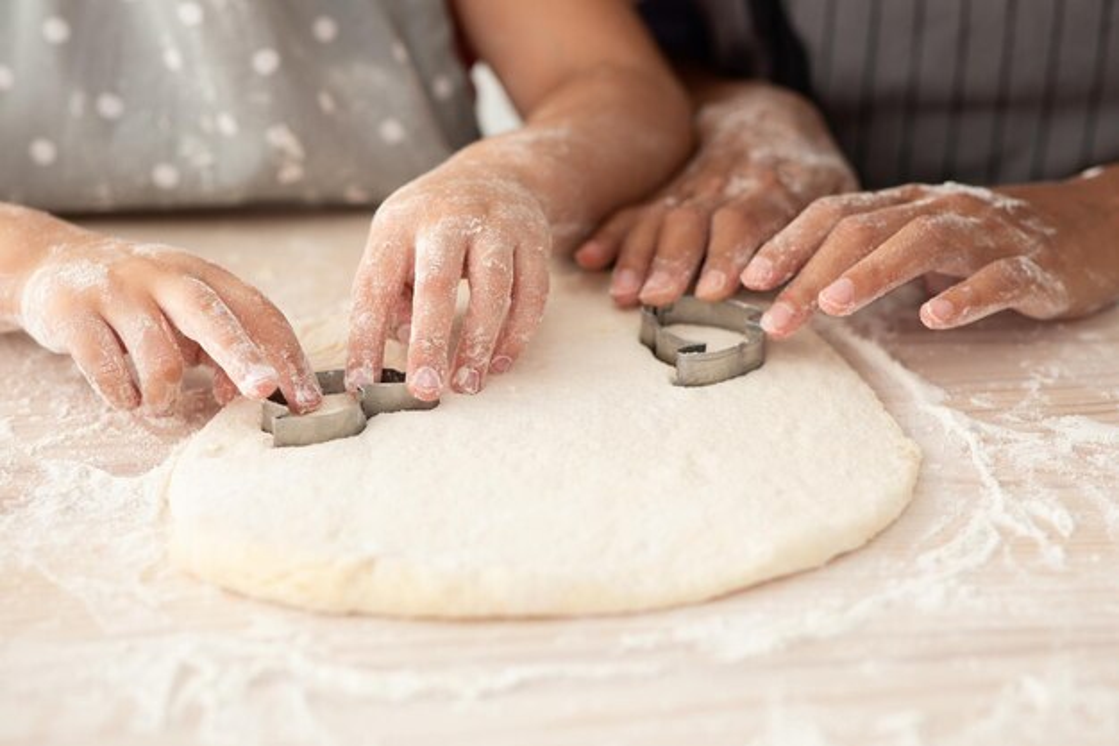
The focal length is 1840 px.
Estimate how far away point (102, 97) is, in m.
1.074
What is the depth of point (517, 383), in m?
0.848
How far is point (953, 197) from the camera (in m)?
0.941
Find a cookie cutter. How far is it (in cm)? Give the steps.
Pixel: (338, 415)
Endpoints: (261, 428), (437, 401)
Apparent size = sqrt((437 - 261)^2 + (428 - 401)^2) = 178 px
Physical size: about 7.7 cm
Depth = focal length * physical size / apparent size = 1840 * 7.7 / 178 = 79.6 cm
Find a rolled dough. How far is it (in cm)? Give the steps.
Pixel: (549, 485)
Endpoints: (174, 523), (914, 448)
Apparent size = sqrt((914 - 174)^2 + (523 - 448)^2) = 744 px
Physical size: about 30.7 cm
Depth = focal length * physical size / apparent size = 1840 * 30.7 / 744 = 75.9 cm
